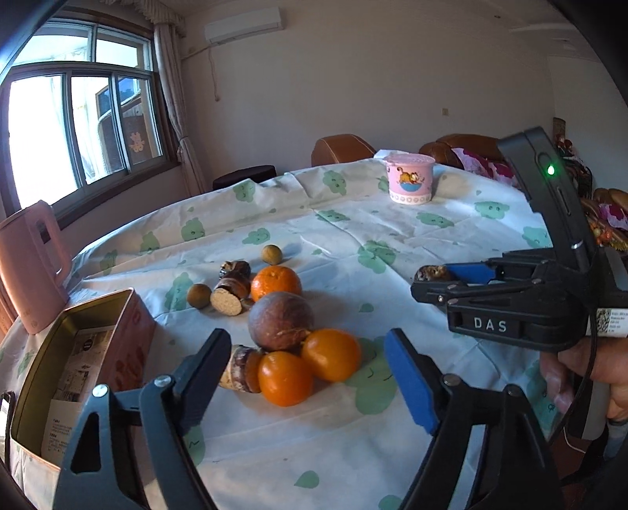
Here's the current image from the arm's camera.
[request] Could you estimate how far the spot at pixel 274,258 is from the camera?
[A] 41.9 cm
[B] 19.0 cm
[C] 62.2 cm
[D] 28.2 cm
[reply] [D]
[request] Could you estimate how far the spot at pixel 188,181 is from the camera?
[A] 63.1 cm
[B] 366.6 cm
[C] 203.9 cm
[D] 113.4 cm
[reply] [C]
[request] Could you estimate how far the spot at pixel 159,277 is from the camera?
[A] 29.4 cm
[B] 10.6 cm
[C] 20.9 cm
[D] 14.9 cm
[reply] [A]
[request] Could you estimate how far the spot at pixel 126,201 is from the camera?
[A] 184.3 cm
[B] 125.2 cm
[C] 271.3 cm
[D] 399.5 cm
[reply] [B]
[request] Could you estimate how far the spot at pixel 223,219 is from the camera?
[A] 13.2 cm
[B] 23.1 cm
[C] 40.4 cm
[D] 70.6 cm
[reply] [C]
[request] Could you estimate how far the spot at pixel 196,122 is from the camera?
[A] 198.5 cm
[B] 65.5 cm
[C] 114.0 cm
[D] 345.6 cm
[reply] [A]
